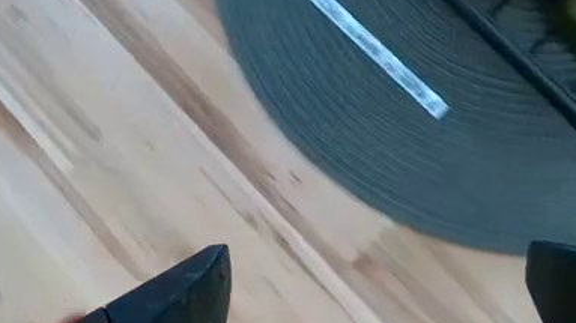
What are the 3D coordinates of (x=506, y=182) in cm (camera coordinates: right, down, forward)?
(11.4, 1.1, 24.3)

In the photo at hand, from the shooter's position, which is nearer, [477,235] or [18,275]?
[477,235]

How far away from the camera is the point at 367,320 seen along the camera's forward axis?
10.39 inches

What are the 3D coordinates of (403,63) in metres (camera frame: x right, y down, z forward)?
(0.063, -0.053, 0.261)

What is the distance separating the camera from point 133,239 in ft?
1.02

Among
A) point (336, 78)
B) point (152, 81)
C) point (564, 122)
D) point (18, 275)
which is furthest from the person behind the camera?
point (18, 275)

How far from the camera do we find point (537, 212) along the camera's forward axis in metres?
0.24

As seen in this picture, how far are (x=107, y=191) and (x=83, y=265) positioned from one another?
5.1 cm

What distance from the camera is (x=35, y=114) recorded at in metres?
0.34

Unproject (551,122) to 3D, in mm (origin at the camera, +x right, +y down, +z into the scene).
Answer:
(134, -20, 236)

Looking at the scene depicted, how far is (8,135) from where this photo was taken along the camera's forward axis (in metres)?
0.34

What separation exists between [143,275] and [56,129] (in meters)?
0.11

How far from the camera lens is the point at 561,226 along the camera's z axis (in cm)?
23.4

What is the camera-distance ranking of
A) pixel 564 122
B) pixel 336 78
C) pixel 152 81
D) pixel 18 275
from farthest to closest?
pixel 18 275 → pixel 152 81 → pixel 336 78 → pixel 564 122

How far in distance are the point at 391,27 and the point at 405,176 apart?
81 mm

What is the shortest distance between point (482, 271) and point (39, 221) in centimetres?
27.9

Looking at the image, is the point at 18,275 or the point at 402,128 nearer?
the point at 402,128

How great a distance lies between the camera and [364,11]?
269mm

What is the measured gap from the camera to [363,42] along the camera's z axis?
0.27 metres

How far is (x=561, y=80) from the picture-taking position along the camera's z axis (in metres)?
0.23

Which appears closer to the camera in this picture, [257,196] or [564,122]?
[564,122]

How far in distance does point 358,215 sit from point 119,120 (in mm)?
162

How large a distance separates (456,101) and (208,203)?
0.15 m
